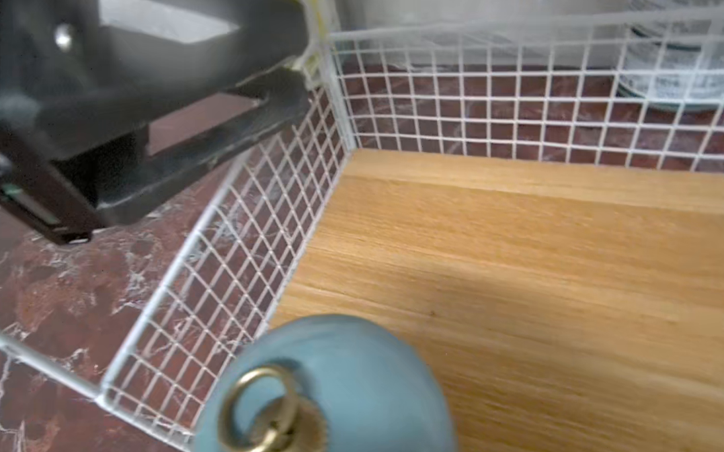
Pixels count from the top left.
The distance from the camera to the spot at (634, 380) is 18.2 centimetres.
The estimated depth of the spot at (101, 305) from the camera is 29.0 centimetres.
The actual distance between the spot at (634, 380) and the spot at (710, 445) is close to 2.9 centimetres.
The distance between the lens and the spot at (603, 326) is 19.7 centimetres.
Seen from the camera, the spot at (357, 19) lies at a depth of 39.3 centimetres.
